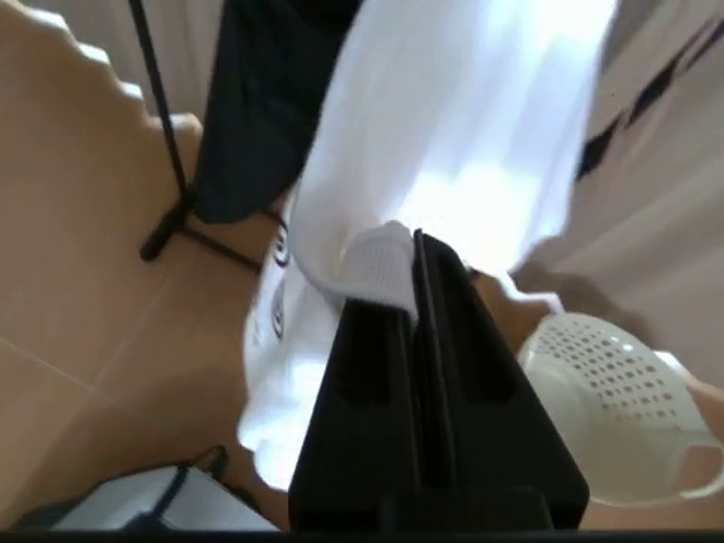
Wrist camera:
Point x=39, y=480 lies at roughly 1095 mm from the camera.
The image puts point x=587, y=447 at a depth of 1258 mm.
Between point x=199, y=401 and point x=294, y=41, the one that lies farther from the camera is point x=199, y=401.
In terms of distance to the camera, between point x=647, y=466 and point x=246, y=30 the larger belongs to point x=647, y=466.
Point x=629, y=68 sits 748 mm from the camera.
